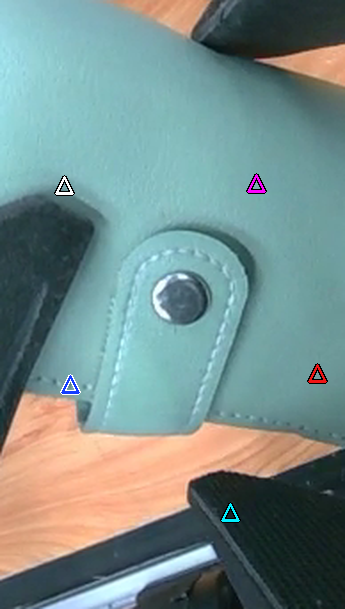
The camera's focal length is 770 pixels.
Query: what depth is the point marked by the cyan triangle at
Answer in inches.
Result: The point marked by the cyan triangle sits about 5.3 in away.
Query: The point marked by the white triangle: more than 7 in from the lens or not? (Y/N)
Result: N.
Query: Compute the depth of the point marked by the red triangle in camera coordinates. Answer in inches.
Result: About 5.5 in from the camera.
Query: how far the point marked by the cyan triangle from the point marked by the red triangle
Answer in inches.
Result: 1.1 in
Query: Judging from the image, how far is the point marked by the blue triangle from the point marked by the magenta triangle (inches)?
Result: The distance is about 1.8 in.
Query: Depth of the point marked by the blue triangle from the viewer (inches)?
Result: I'd say 5.2 in.
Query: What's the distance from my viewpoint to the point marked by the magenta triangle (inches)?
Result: Estimated at 5.0 in.
